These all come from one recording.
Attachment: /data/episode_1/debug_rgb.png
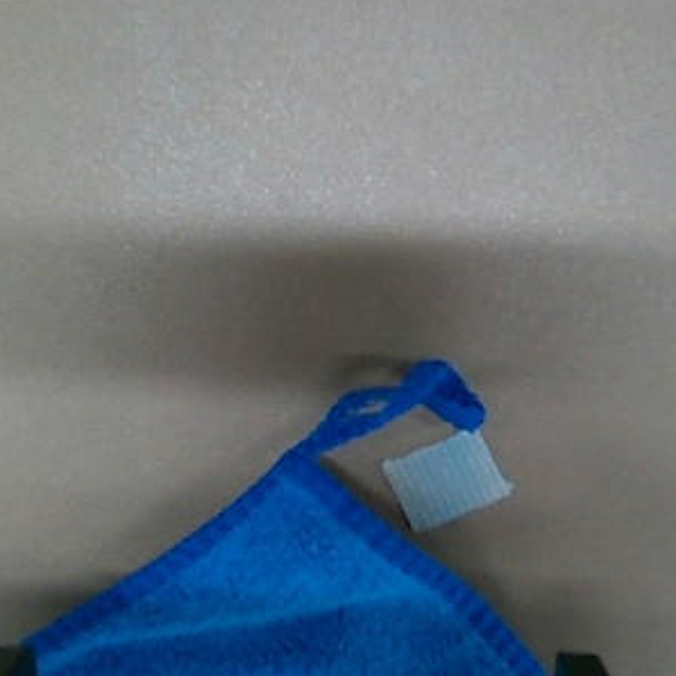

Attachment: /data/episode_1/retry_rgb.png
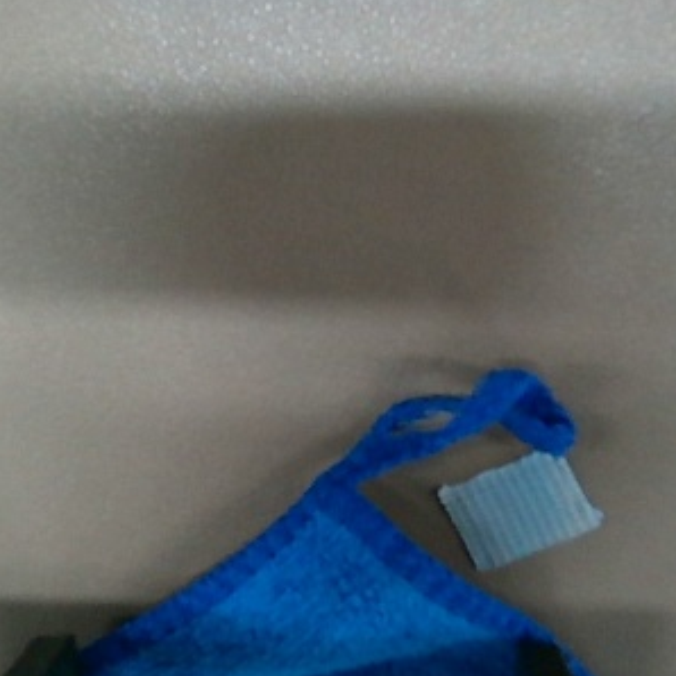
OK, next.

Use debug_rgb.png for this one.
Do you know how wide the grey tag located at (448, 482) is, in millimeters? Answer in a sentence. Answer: My estimate is 22 mm.
